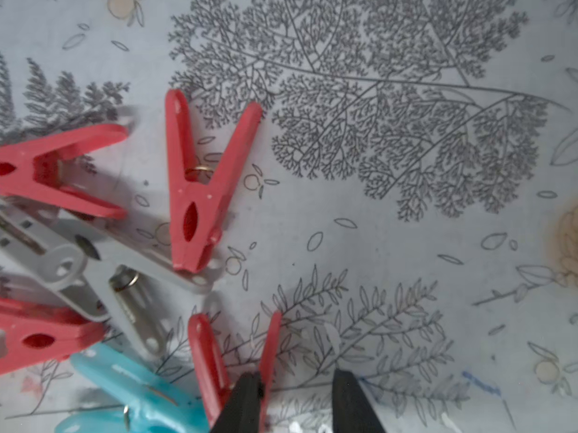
Prompt: In a per-half count of items, which half's total, left or right, does the red clothespin at (16, 168) not add to?
Response: Right.

Prompt: Shifting my gaze from the red clothespin at (16, 168) to the teal clothespin at (160, 425) in this shot, do my eyes move left or right?
Response: Right.

Prompt: Gust hitting the teal clothespin at (160, 425) on its centre-facing side: would it move right or left in the photo?
Response: Left.

